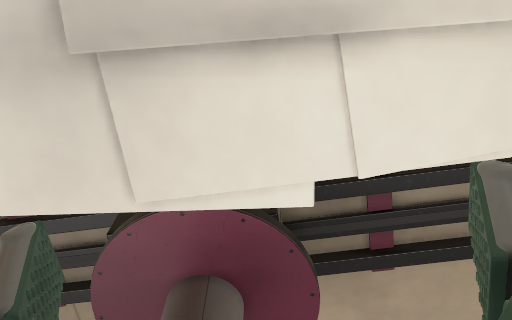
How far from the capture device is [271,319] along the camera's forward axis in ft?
3.21

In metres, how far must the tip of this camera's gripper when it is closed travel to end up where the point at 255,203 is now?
0.15

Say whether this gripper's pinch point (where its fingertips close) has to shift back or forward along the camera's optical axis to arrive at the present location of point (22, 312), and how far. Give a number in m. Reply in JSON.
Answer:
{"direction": "back", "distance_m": 0.041}

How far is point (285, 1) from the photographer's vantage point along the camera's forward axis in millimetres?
238

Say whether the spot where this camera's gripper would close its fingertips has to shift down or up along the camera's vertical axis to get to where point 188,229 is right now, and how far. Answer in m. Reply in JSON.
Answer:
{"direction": "down", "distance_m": 0.111}

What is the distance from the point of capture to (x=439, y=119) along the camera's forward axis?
10.78 inches

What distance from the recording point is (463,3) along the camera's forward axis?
0.24 metres

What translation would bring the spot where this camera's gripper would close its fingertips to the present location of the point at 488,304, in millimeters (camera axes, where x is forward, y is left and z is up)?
(-46, -55, -13)

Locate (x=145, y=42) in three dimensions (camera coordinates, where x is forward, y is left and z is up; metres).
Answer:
(0.245, 0.058, 0.061)

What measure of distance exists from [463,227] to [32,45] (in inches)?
45.27

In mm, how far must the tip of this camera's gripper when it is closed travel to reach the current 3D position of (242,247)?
766

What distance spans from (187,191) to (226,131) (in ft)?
0.15

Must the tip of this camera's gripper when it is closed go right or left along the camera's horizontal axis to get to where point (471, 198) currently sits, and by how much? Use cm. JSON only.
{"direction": "right", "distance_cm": 6.8}

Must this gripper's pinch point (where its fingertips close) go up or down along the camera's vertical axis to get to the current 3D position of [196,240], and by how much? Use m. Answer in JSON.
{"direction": "down", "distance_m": 0.134}

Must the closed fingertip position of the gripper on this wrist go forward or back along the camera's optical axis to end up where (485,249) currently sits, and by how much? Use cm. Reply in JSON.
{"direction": "back", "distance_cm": 4.6}

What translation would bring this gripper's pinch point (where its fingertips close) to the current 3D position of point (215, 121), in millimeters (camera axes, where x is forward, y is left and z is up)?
(118, 23, 43)

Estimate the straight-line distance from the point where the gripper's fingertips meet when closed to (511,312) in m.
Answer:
0.08

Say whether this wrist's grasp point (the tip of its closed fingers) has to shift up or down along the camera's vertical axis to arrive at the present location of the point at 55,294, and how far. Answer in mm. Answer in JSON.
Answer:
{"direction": "down", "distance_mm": 21}

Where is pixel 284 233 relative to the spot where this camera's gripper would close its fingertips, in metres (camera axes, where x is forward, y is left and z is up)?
(0.745, -0.055, -0.120)

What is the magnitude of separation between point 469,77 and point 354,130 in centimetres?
7.0
